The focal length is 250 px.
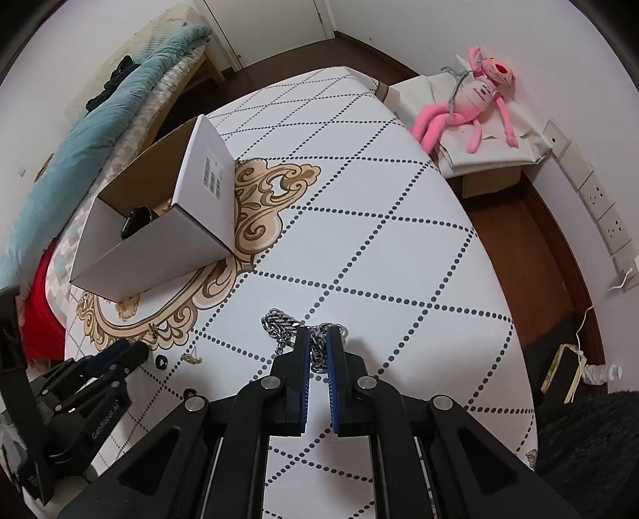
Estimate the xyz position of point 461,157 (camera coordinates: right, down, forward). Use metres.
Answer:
(0.318, -0.252, 0.435)

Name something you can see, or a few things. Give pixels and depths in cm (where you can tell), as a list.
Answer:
- teal blanket (100, 132)
- heavy silver chain (280, 323)
- pink plush toy (479, 92): 40.3 cm
- box (160, 240): 14.4 cm

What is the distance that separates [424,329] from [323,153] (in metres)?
0.167

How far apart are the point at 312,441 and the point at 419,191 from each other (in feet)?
0.599

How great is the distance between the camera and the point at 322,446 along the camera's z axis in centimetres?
11.9

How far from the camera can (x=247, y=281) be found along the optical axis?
173 millimetres

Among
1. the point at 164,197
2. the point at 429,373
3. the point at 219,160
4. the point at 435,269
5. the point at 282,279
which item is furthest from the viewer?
the point at 164,197

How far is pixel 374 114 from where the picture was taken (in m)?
0.208

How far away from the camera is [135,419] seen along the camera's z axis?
0.500ft

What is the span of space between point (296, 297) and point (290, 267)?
0.022m

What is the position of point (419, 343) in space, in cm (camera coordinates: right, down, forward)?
(5.8, 4.1, 12.9)

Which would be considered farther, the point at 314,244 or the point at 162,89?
the point at 162,89

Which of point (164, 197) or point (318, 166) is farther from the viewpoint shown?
point (164, 197)

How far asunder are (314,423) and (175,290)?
6.16 inches

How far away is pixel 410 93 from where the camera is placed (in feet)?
1.820

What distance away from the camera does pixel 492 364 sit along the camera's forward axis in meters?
0.110

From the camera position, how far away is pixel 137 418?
15.3 centimetres

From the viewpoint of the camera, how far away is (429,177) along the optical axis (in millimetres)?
166
